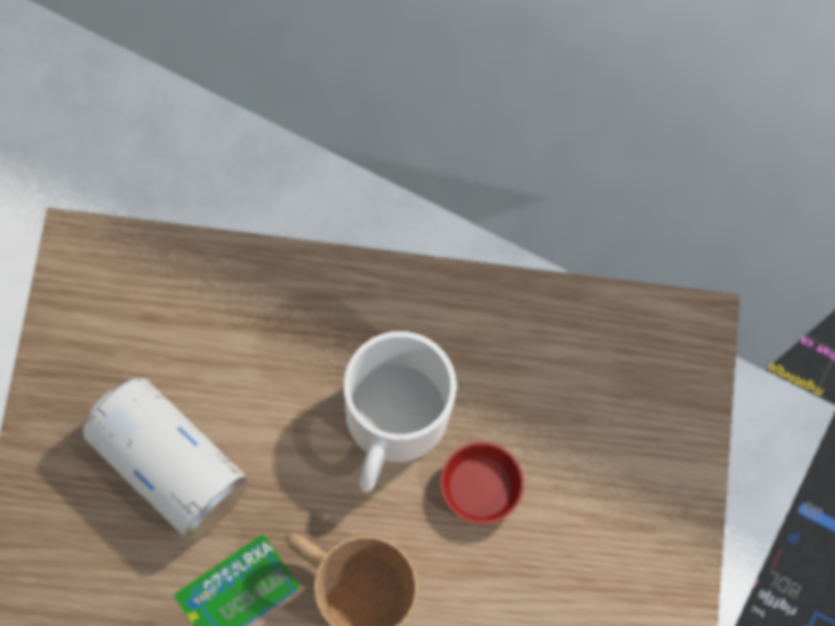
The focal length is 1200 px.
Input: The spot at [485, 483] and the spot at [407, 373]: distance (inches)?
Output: 4 in
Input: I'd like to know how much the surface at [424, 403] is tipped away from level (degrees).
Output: 0°
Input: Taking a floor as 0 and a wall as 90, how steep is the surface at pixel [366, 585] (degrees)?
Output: 0°
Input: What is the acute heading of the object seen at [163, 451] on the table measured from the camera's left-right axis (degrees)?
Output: 43°
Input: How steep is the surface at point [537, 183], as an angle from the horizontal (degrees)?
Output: 90°
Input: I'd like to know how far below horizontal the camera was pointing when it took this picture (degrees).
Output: 71°
